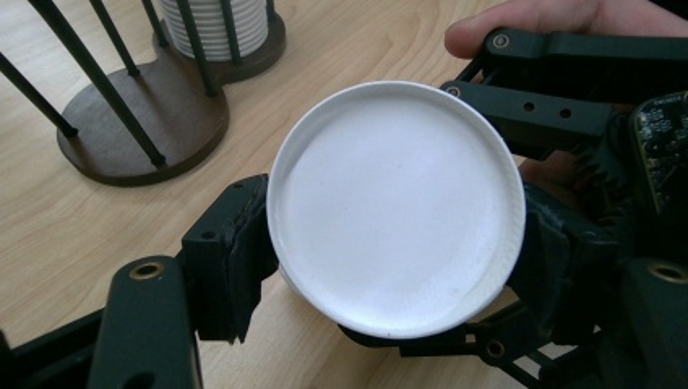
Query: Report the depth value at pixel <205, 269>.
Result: 2.7 inches
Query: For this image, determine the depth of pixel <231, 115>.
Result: 10.0 inches
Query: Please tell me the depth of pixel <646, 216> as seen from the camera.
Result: 3.6 inches
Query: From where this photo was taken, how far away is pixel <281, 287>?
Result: 7.3 inches
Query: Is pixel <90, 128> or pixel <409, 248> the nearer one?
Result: Pixel <409, 248>
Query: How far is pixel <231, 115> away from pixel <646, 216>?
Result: 9.3 inches
